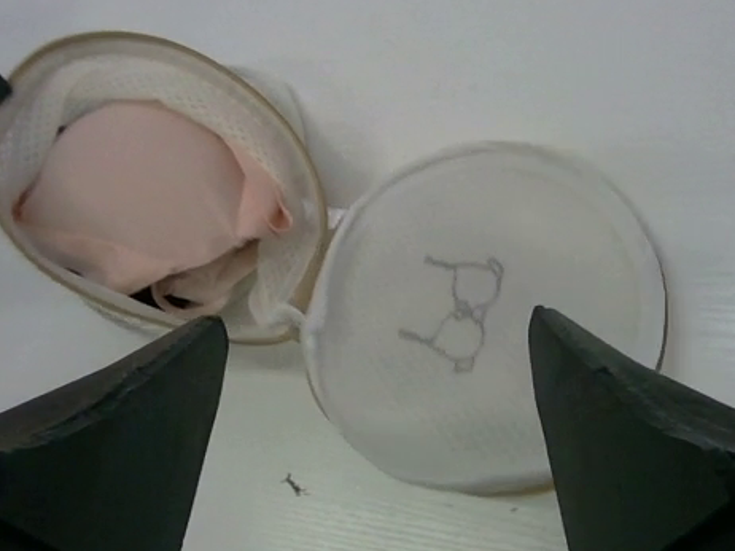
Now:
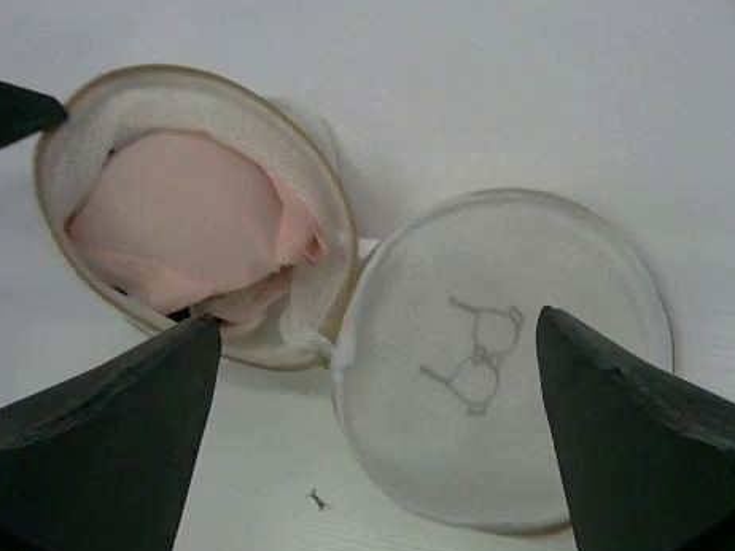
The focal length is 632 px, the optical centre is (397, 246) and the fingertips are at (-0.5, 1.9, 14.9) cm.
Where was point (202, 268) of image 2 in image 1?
[161, 246]
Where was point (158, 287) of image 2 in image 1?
[116, 267]
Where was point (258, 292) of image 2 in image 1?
[222, 268]
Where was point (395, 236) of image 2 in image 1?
[366, 198]
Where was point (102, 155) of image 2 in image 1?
[52, 131]
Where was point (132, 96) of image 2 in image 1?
[81, 66]
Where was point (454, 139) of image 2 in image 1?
[427, 94]
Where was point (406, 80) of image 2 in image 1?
[375, 38]
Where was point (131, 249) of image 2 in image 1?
[85, 229]
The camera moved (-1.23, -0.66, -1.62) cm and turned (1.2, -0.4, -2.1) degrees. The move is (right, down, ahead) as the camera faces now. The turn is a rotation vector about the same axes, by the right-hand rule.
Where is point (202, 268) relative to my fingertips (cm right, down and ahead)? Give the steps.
Match in image 1: (161, 246)
Lens distortion: small
Without the rotation = (161, 246) rotated by (-1.2, 0.4, 2.1) degrees = (166, 251)
Disparity in x = 166 − 202 = -36 px
Pixels from centre = 166 − 397 = -231 px
Depth = (focal length × move right − pixels from centre × move ahead) / disparity = (632 × (-1.23) − (-231) × (-1.62)) / (-36) = (-777.36 − 374.22) / (-36) = -1151.58 / (-36) = 32.0 cm
Right of the camera = (x − centre x) × depth / focal length = (202 − 397) × 32.0 / 632 = -9.9 cm
Down from the camera = (y − centre y) × depth / focal length = (268 − 246) × 32.0 / 632 = 1.1 cm
From the fingertips = (right, down, depth) − fingertips = (-9.9, 1.1, 32.0) − (-0.5, 1.9, 14.9) = (-9.4, -0.8, 17.1) cm
Between the fingers? no
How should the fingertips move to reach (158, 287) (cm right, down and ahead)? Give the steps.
Match in image 1: (116, 267)
Lens distortion: small
Without the rotation = (116, 267) rotated by (-1.2, 0.4, 2.1) degrees = (120, 270)
Disparity in x = 120 − 158 = -38 px
Pixels from centre = 120 − 397 = -277 px
Depth = (focal length × move right − pixels from centre × move ahead) / disparity = (632 × (-1.23) − (-277) × (-1.62)) / (-38) = (-777.36 − 448.74) / (-38) = -1226.1 / (-38) = 32.3 cm
Right of the camera = (x − centre x) × depth / focal length = (158 − 397) × 32.3 / 632 = -12.2 cm
Down from the camera = (y − centre y) × depth / focal length = (287 − 246) × 32.3 / 632 = 2.1 cm
From the fingertips = (right, down, depth) − fingertips = (-12.2, 2.1, 32.3) − (-0.5, 1.9, 14.9) = (-11.7, 0.2, 17.4) cm
Between the fingers? no
